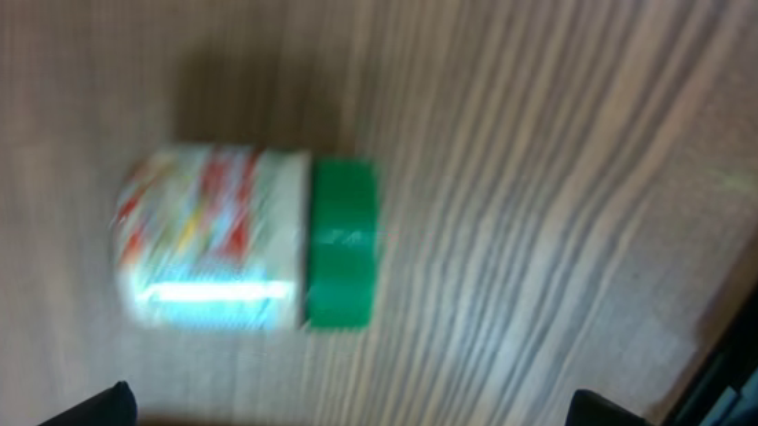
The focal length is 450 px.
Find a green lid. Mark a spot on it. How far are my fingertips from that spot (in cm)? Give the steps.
Where the fingertips would meet: pixel (349, 409), depth ~ 9.5 cm
Green lid: pixel (344, 180), depth ~ 16.2 cm
Ahead = object depth - fingertip depth = 16.2 - 9.5 = 6.7 cm
Right of the fingertips ~ -0.2 cm
Down from the fingertips ~ -5.8 cm
Total distance = sqrt(ahead**2 + right**2 + down**2) = sqrt(6.7**2 + (-0.2)**2 + (-5.8)**2) = 8.9 cm
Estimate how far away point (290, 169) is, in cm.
15.0
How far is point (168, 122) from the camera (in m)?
0.18
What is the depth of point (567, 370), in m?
0.26
